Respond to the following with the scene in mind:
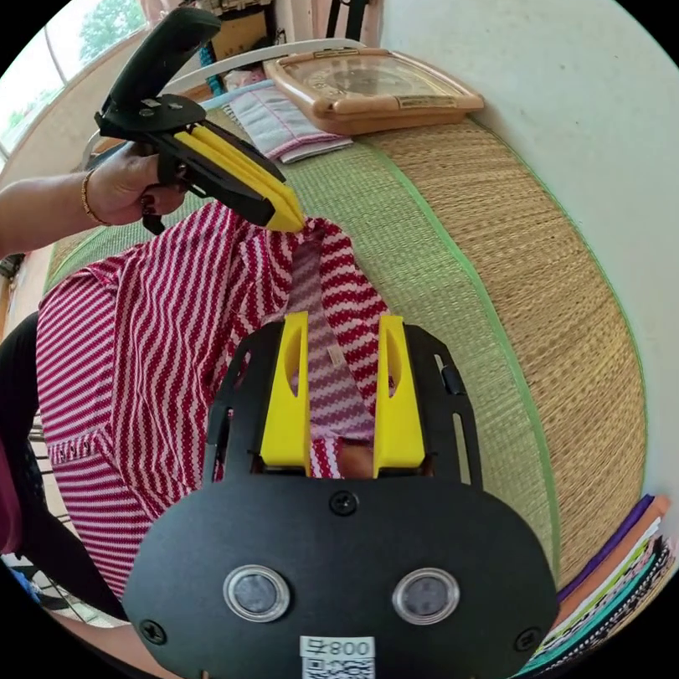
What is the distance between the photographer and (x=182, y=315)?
0.237m

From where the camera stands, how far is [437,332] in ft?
0.731

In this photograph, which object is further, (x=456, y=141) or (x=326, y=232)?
(x=456, y=141)

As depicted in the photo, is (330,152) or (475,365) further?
(330,152)

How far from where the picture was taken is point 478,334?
0.722ft

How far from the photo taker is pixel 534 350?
21.8cm

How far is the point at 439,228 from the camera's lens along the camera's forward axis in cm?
25.4

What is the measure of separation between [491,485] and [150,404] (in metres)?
0.374

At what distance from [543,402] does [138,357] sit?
0.481 meters

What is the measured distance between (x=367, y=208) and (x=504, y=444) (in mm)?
314

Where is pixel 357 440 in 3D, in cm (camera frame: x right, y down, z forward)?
(1.5, 9.1, 20.0)

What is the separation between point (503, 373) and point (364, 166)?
328mm

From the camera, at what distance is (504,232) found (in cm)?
25.2

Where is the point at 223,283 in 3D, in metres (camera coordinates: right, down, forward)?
(-0.132, -0.062, 0.242)

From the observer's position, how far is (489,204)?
0.859ft

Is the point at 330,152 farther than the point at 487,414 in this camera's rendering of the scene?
Yes

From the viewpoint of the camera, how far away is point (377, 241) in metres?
0.255

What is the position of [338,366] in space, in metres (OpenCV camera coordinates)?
(-0.001, 0.025, 0.223)

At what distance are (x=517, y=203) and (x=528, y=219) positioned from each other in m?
0.032

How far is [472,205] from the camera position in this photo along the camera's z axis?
0.860ft

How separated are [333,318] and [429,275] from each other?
0.116 metres
